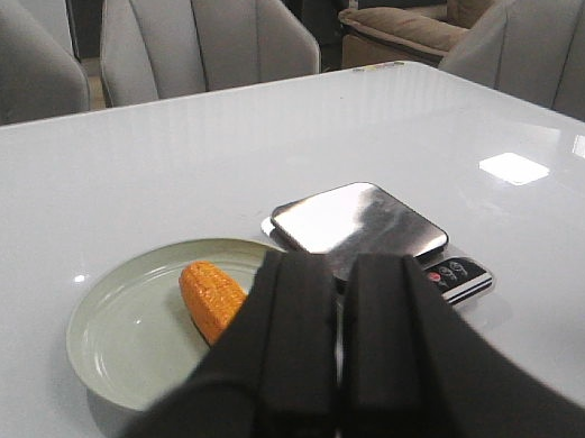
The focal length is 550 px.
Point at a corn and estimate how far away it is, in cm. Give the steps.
Pixel: (213, 295)
Opposite edges: (191, 313), (228, 276)
Span in the image = sqrt((228 - 191)^2 + (313 - 276)^2) = 52 px
Actual span ≈ 4.0 cm
Depth = focal length * actual span / span in the image = 550 * 4.0 / 52 = 42.3 cm
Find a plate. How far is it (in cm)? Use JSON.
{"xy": [134, 343], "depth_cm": 43.0}
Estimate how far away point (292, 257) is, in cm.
10.7
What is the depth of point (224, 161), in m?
0.737
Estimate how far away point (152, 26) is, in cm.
116.6
